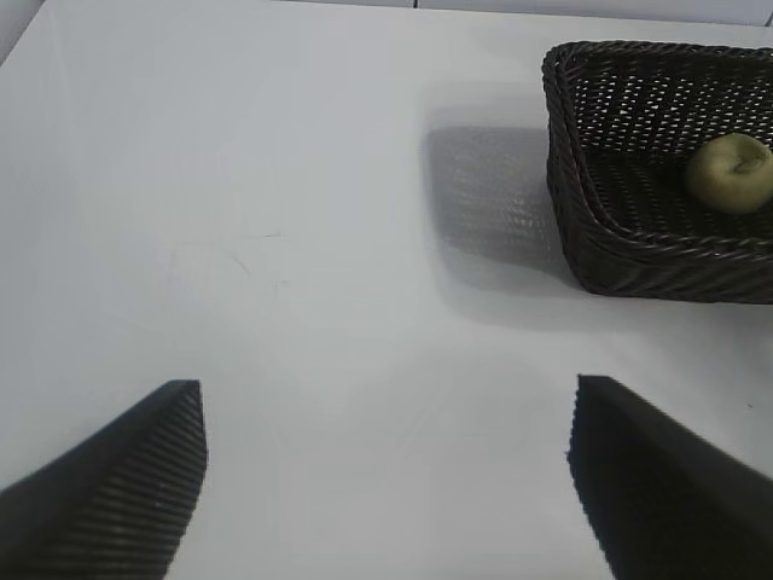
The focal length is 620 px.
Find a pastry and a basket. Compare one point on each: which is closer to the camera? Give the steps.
Pastry: pixel (731, 173), depth: about 46.7 cm
Basket: pixel (580, 181), depth: about 38.0 cm
Comparison: 38.0 < 46.7
Answer: basket
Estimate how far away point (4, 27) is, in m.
0.557
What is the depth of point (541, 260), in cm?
43.5
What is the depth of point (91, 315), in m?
0.382
